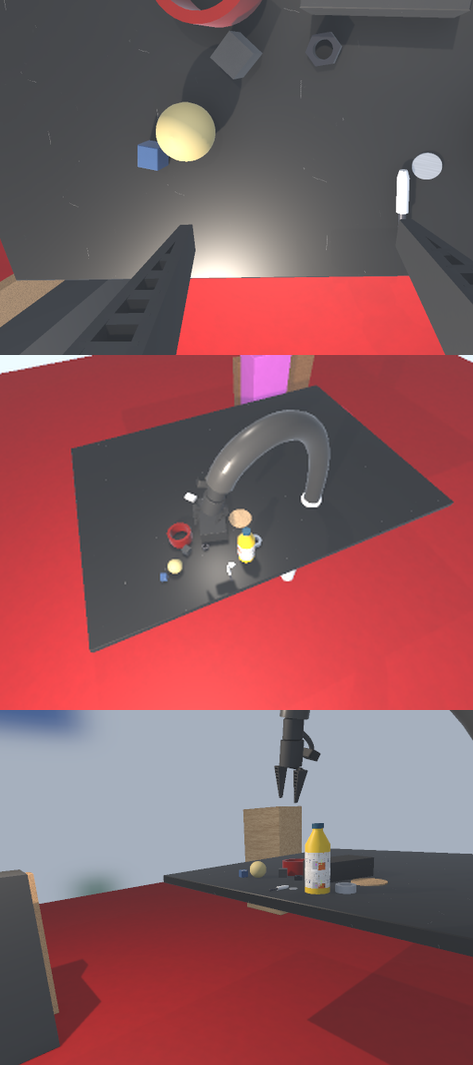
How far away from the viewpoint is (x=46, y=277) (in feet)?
1.785

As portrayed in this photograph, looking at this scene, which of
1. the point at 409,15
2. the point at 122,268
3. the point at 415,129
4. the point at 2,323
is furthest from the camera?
the point at 2,323

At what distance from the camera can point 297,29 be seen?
33.5 cm

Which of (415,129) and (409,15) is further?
(415,129)

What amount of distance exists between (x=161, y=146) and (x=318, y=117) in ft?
0.484

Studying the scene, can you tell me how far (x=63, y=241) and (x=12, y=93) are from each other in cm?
19.7

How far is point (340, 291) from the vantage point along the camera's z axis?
1.333 metres

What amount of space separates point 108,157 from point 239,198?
0.163m

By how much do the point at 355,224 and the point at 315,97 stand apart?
12.8 centimetres

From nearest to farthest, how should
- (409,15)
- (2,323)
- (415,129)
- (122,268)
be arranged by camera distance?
(409,15), (415,129), (122,268), (2,323)

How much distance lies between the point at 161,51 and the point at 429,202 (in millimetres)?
293

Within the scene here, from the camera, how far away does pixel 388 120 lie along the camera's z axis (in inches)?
13.06

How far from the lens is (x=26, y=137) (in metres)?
0.478

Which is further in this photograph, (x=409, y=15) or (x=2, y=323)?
(x=2, y=323)

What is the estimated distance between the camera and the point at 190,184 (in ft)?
1.375

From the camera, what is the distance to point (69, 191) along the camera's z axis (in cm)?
48.1

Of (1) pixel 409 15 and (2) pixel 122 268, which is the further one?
(2) pixel 122 268

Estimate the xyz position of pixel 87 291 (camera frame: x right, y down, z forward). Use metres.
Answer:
(-0.533, 0.406, 1.373)

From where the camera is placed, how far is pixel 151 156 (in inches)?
15.58

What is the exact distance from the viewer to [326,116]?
1.143 ft

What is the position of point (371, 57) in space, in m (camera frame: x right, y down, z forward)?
(0.114, -0.101, 0.322)

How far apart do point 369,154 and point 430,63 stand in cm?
8.9

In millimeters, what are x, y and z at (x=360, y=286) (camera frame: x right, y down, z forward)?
(423, 372, 1300)
